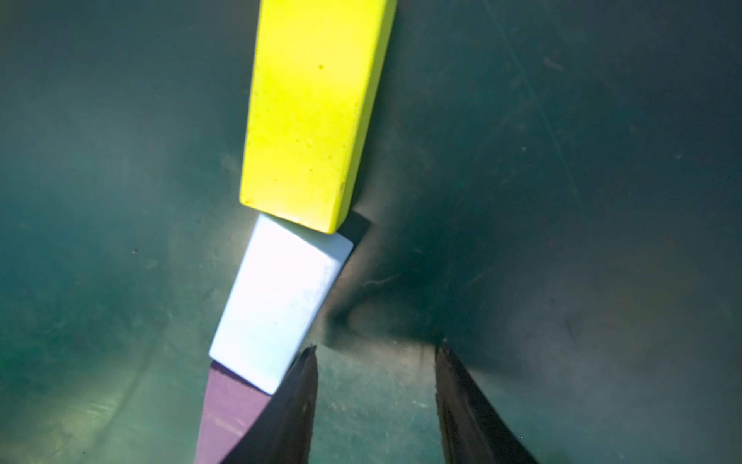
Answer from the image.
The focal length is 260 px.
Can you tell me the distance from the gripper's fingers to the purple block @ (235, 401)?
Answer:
5.0 cm
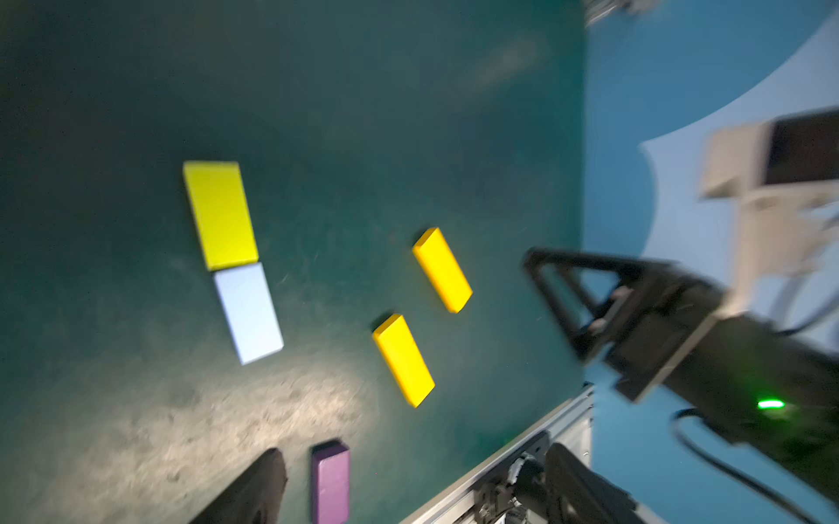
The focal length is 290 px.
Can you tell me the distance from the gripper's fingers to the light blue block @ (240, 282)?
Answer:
15.9 cm
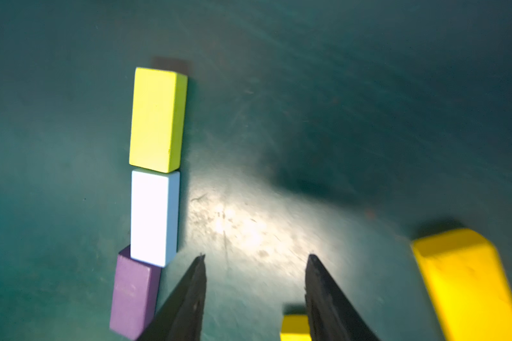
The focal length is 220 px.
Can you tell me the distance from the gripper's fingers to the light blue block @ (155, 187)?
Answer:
8.2 cm
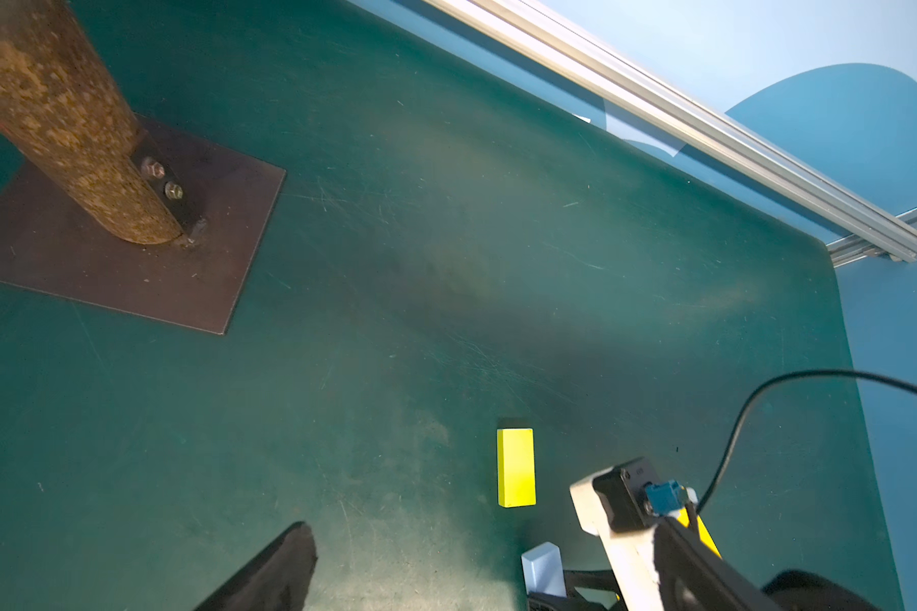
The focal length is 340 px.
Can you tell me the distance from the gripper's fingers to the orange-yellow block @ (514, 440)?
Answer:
20.4 cm
